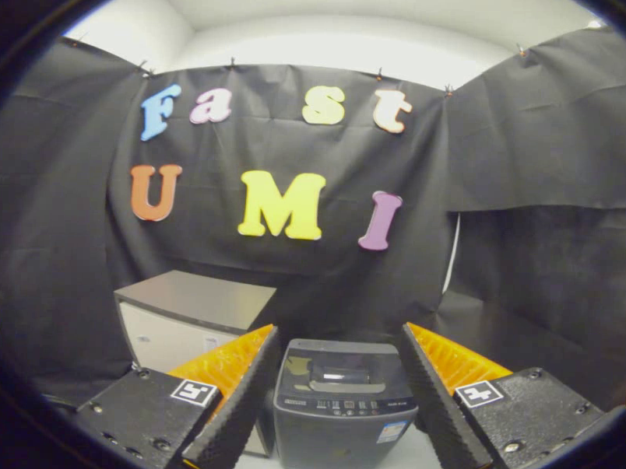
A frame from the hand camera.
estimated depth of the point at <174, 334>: 41.6 cm
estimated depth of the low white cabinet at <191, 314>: 51.4 cm
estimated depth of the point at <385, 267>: 93.5 cm
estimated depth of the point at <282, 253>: 92.6 cm
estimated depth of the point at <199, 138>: 89.0 cm
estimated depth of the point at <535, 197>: 45.7 cm
